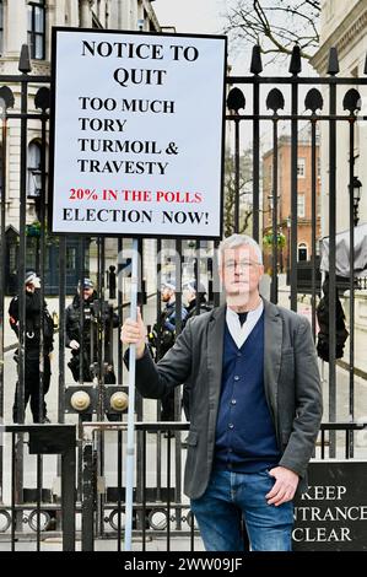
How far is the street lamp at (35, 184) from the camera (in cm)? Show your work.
Endpoints: (34, 168), (34, 197)
Physical size ≈ 21.0 cm
Size in the image = 197 − 168 = 29 px
Focal length ≈ 830 px
Depth = focal length × physical size ÷ size in the image = 830 × 21.0 ÷ 29 = 601.0 cm
